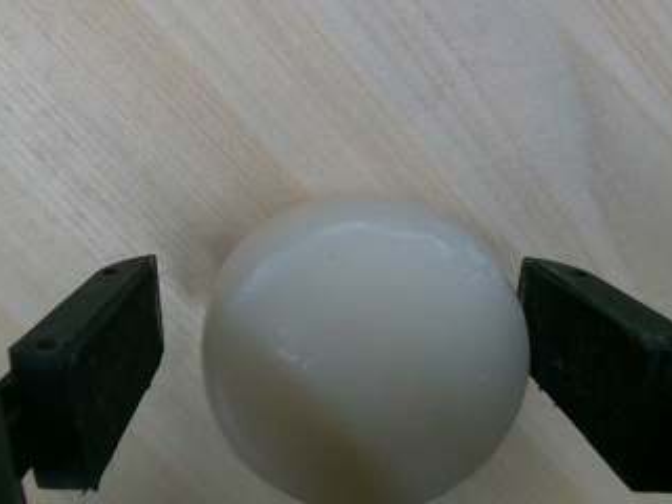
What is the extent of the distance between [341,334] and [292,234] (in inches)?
0.73

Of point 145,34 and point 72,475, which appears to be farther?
point 145,34

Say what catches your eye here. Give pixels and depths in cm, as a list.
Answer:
- smooth white ball (366, 347): 7.7 cm

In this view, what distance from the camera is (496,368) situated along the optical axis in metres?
0.08

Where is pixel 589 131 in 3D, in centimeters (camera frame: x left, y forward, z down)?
(-6.3, 11.8, -3.0)

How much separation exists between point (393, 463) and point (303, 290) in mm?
35

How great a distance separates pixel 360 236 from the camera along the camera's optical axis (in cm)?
7.6

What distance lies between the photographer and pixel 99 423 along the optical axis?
0.06 meters

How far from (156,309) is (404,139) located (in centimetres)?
7.1

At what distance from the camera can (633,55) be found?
116 millimetres

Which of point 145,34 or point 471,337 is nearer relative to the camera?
point 471,337

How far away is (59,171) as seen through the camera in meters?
0.11

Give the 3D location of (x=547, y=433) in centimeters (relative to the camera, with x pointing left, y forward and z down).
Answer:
(-5.9, 13.3, 5.1)

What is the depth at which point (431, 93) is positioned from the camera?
114 millimetres

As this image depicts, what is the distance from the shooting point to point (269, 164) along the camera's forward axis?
0.376 ft

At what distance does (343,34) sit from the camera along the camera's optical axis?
0.11m

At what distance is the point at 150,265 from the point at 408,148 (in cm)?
6.8
